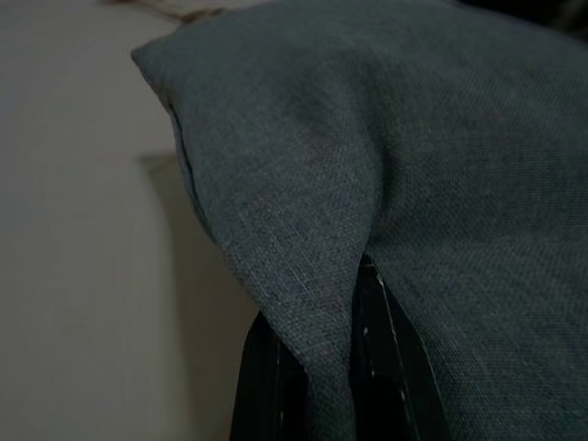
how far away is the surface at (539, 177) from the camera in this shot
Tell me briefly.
Looking through the camera, the surface at (539, 177) is about 111 millimeters away.

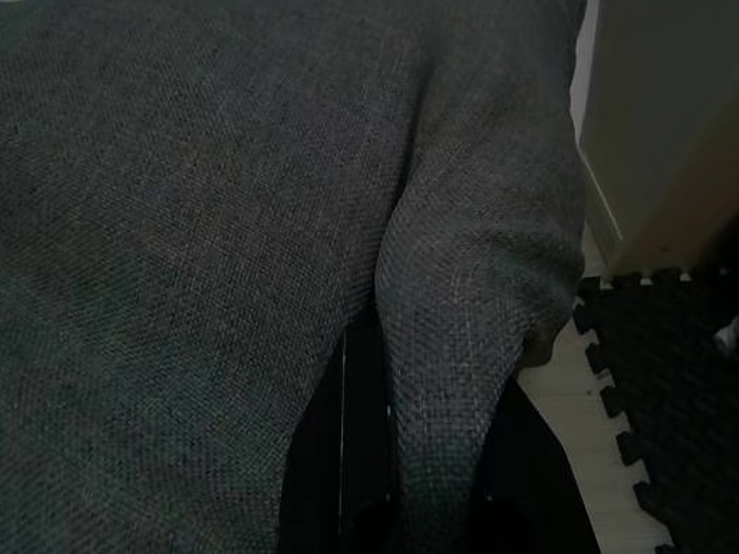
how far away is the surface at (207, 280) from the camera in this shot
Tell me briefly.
Looking through the camera, the surface at (207, 280) is about 93 millimeters away.

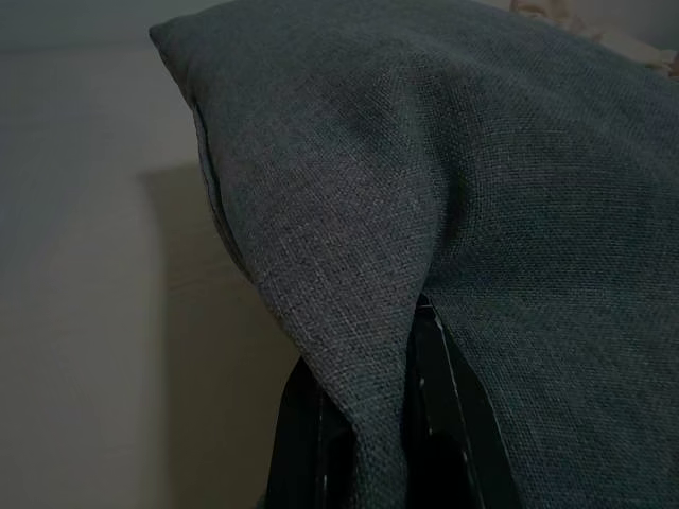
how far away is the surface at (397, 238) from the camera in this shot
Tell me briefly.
Looking through the camera, the surface at (397, 238) is about 88 millimeters away.

